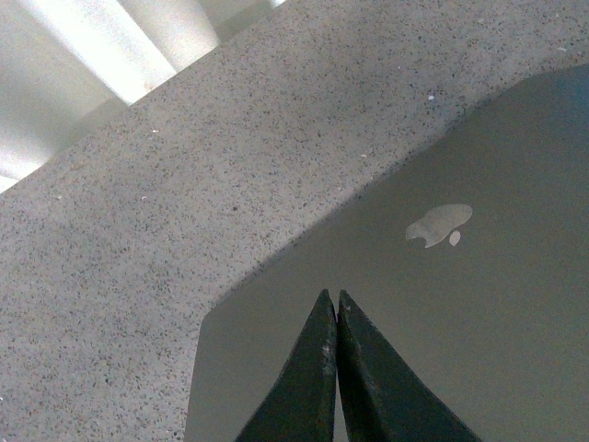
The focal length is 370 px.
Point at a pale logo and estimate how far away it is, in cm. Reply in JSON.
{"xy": [439, 225], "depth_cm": 25.8}
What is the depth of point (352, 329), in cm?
8.1
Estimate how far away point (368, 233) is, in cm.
26.9
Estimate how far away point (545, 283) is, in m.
0.226
